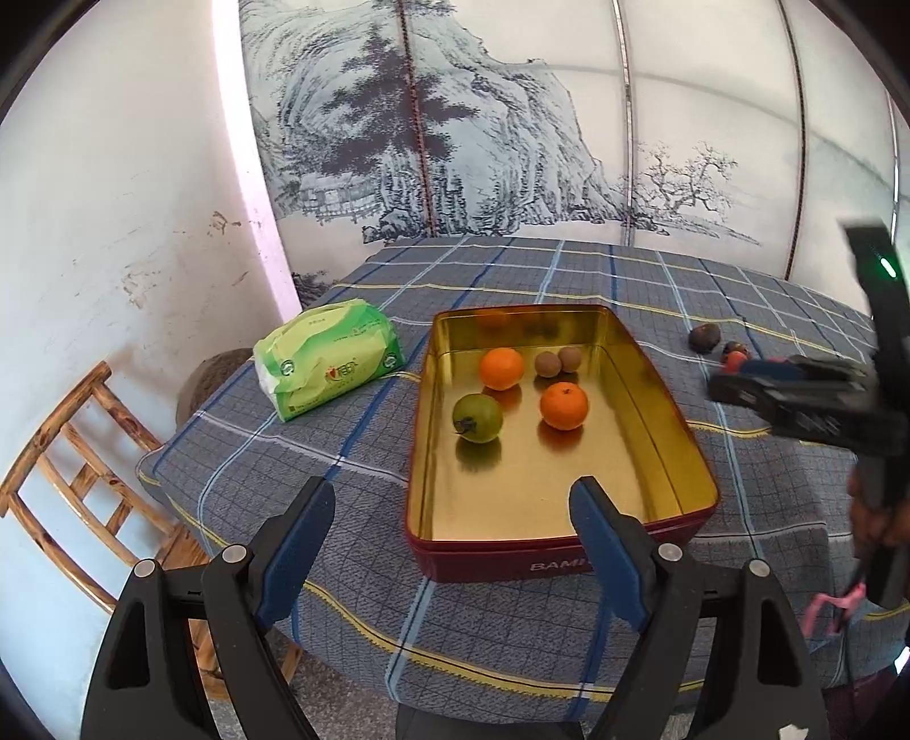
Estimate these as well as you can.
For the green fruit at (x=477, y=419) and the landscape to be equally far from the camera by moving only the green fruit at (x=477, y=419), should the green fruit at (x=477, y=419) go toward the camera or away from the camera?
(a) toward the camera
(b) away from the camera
(b)
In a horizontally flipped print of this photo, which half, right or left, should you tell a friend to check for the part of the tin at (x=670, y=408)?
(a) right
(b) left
(b)
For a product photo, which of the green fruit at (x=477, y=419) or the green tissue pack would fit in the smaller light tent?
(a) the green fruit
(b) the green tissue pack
(a)
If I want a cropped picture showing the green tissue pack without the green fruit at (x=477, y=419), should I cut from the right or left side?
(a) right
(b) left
(a)
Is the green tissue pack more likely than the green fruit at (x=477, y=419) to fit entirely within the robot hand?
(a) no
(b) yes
(a)
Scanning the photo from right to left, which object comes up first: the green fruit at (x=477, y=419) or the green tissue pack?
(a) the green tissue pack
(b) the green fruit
(b)
